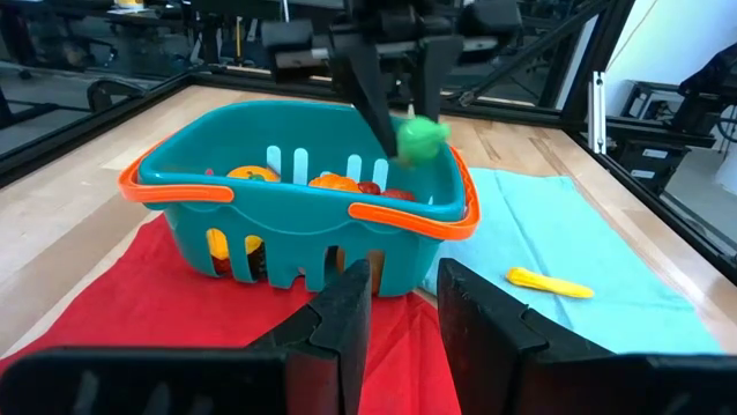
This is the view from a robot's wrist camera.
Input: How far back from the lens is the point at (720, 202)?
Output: 115.8 in
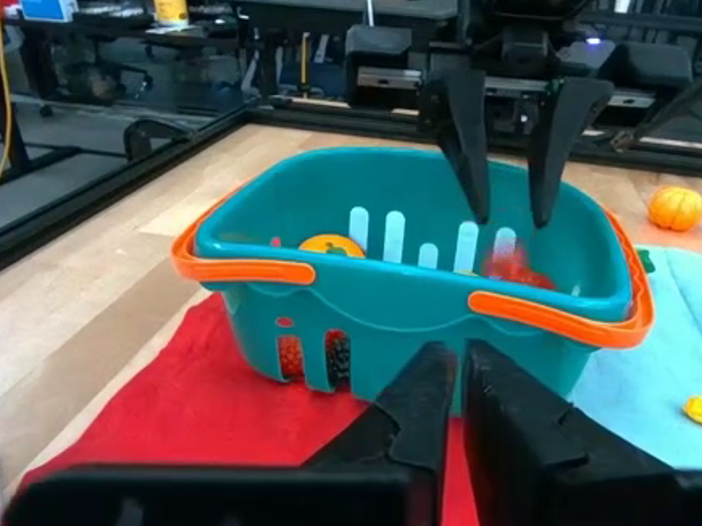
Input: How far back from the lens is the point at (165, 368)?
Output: 12.5 in
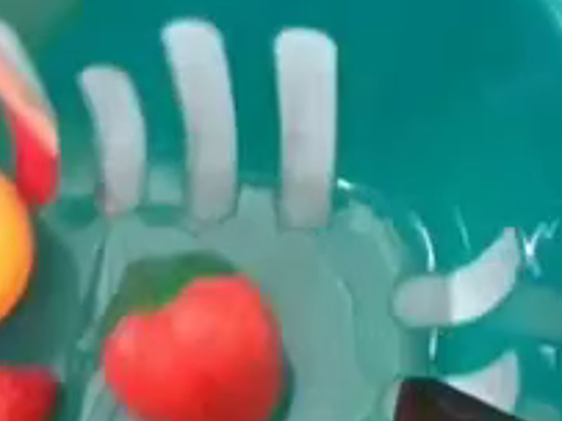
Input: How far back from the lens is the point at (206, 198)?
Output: 10.1 in
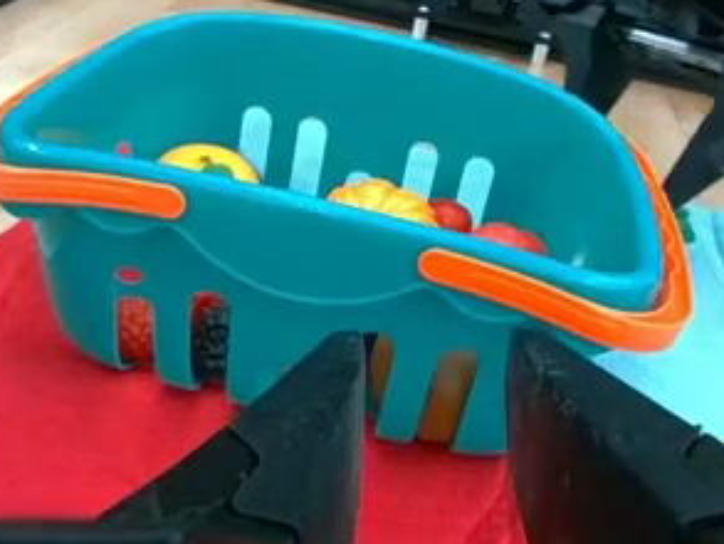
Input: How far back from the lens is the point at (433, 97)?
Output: 14.1 in
